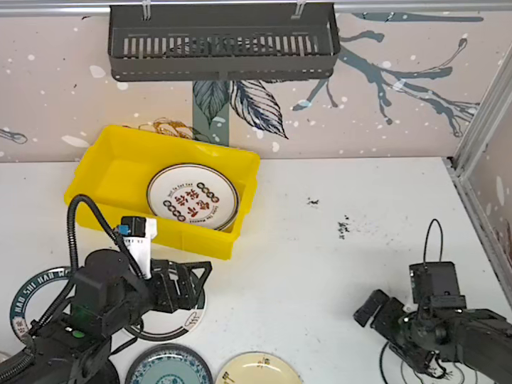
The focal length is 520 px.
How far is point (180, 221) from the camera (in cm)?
109.8
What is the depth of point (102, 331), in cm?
66.8
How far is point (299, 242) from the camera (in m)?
1.11
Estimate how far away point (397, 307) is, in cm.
84.9
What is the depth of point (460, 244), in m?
1.10
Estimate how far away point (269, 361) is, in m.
0.92
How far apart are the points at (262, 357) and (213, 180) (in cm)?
42.7
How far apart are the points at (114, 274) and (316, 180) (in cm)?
70.9
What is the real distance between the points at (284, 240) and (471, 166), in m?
0.54
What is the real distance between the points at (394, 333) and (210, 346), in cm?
31.6
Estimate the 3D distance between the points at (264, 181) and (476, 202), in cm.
51.1
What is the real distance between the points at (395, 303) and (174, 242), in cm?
43.5
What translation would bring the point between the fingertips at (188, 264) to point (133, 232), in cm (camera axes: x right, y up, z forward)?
-8.0, 5.5, -9.2
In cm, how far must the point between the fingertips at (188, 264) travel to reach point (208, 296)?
18.2
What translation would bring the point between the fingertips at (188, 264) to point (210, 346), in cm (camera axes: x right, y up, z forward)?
3.9, -16.1, 9.9
